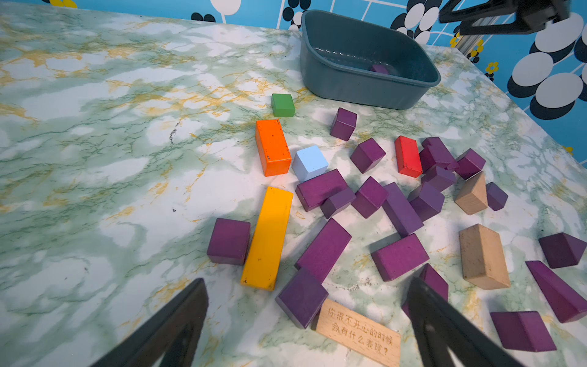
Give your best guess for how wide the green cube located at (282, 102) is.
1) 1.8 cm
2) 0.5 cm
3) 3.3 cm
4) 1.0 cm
3
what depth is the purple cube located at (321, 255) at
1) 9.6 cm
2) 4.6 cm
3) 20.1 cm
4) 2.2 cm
3
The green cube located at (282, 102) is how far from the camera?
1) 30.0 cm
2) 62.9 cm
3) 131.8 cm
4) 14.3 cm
1
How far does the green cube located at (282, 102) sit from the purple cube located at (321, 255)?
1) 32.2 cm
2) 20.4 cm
2
